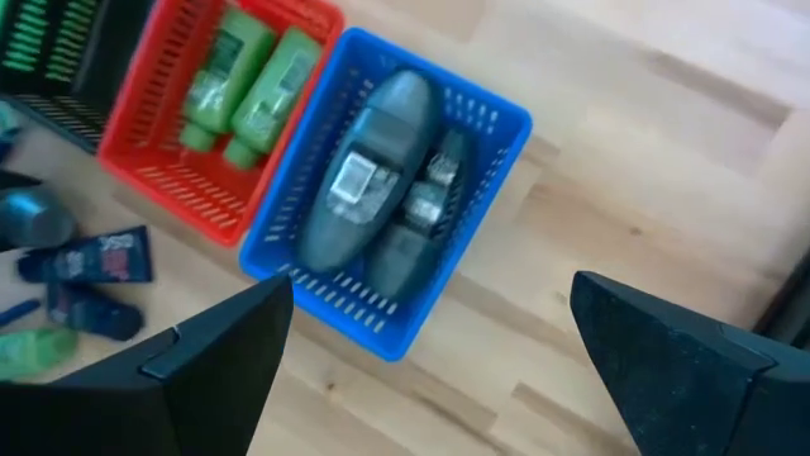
[request] Give the end-effector-frame move to the green bottle located at x=266, y=108, all three parts.
[reply] Left 3.9 inches; up 1.4 inches; forward 6.9 inches.
[request] How far above or below the gripper's pointing line does the black basket located at x=68, y=38 sit in the in-hand camera?
[reply] Up 3.2 inches.
[request] What depth would a depth sensor at the camera report for the black basket located at x=68, y=38?
[reply] 12.1 inches.
[request] Estimate the straight-line distance from the gripper tips to the red basket located at x=209, y=191.
[reply] 9.2 inches.
[request] If I want the fingers aimed exactly at the blue basket located at x=377, y=322, how do I shift them without going forward?
[reply] Left 1.0 inches; down 3.2 inches.
[request] Is the black basket located at x=68, y=38 on the gripper's right or left side?
[reply] Left.
[request] The blue basket located at x=377, y=322: still ahead of the fingertips after they advance 3 inches in the direction they face? (yes/no)
[reply] Yes.
